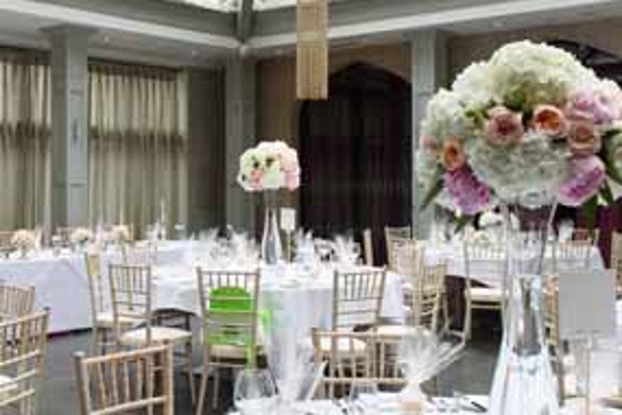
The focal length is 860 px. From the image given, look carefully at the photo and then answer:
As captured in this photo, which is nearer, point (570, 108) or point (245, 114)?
point (570, 108)

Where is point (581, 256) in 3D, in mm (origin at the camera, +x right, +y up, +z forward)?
(2754, -498, 9127)

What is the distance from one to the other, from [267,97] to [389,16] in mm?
3136

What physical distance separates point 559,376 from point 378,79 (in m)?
12.2

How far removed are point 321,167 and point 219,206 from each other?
195 cm

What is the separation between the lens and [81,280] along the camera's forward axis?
9.14 metres

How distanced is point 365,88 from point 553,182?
44.6 ft

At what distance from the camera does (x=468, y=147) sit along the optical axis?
2.18 metres

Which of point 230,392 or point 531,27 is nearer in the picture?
point 230,392

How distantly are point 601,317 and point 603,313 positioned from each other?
0.04 ft

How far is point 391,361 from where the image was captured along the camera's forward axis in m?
6.21

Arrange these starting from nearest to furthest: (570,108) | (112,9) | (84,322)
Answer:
(570,108) < (84,322) < (112,9)

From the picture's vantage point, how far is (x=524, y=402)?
2178 millimetres

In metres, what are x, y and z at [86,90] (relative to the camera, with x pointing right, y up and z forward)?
(-3.11, 1.61, 11.65)

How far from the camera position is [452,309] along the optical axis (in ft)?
35.6

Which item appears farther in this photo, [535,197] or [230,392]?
[230,392]

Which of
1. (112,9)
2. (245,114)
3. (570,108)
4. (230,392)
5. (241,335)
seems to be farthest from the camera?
(245,114)

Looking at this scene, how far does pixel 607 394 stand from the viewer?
2.87 meters

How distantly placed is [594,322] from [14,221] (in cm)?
1123

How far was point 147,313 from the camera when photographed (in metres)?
6.37

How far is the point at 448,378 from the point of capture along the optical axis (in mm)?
7193

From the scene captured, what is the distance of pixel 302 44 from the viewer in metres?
6.26

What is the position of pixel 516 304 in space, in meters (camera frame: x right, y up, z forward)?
(0.50, -0.24, 2.20)
